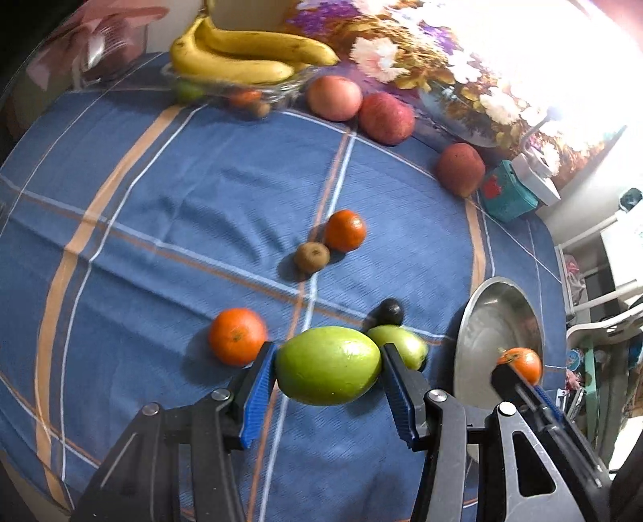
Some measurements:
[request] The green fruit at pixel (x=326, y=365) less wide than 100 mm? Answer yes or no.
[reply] Yes.
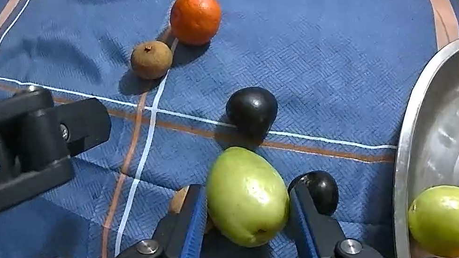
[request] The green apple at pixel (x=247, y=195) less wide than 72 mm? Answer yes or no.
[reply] Yes.
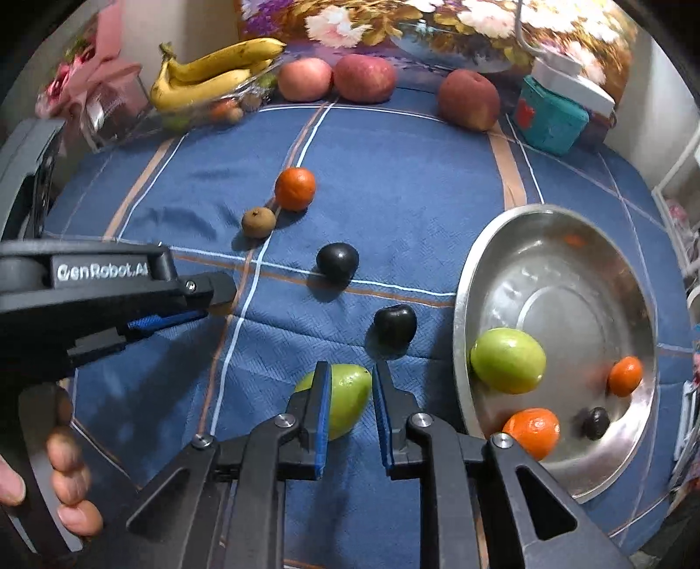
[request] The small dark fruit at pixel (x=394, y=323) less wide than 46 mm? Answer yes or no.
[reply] Yes.
